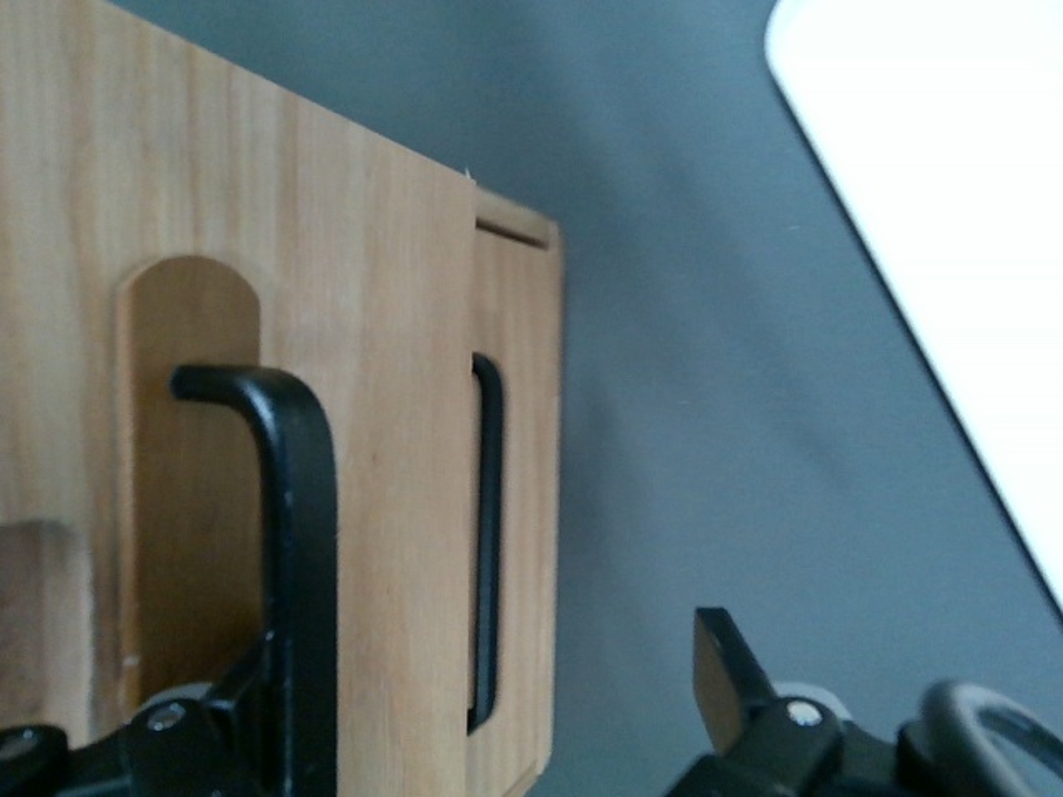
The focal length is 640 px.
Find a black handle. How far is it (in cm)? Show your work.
Position in the image: (492, 394)
Endpoints: (483, 723), (489, 358)
Span in pixels = sqrt((489 - 483)^2 + (723 - 358)^2) = 365 px
Actual span ≈ 16.9 cm
Distance = focal length * actual span / span in pixels = 640 * 16.9 / 365 = 29.6 cm
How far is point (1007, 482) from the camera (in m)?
0.291
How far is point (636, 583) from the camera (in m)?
0.378
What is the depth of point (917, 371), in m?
0.306
